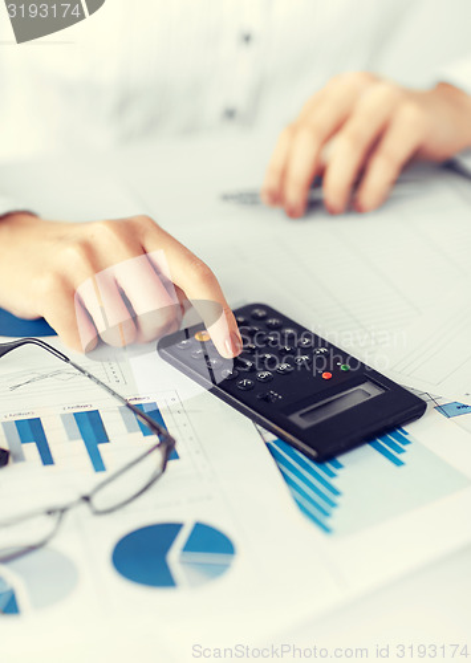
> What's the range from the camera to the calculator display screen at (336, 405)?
The camera is 52.6 centimeters from the calculator display screen at (336, 405).
